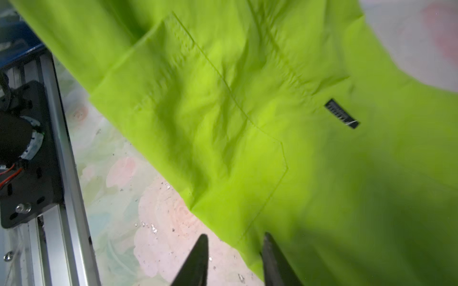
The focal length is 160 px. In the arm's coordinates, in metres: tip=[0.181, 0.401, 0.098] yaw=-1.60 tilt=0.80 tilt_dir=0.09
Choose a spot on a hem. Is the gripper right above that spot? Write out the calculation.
Hem: at (215, 227)
Spot straight below the gripper: (239, 229)
Gap right in the image ≈ -0.022 m
Gap up in the image ≈ 0.001 m
Image right, in the arm's axes = (cos(yaw), sin(yaw)) = (cos(-1.60), sin(-1.60)) = (-0.029, -1.000)
Image up, in the arm's axes = (-sin(yaw), cos(yaw)) = (1.000, -0.029)
Move = gap right · image right + gap up · image up = -0.022 · (-0.029, -1.000) + 0.001 · (1.000, -0.029) = (0.002, 0.022) m
Target = tip + move = (0.181, 0.401) + (0.002, 0.022) = (0.183, 0.423) m
Length of the move = √(0.002² + 0.022²) = 0.022 m
Lined up (within 0.02 m)? 0.022 ≥ 0.02, so no
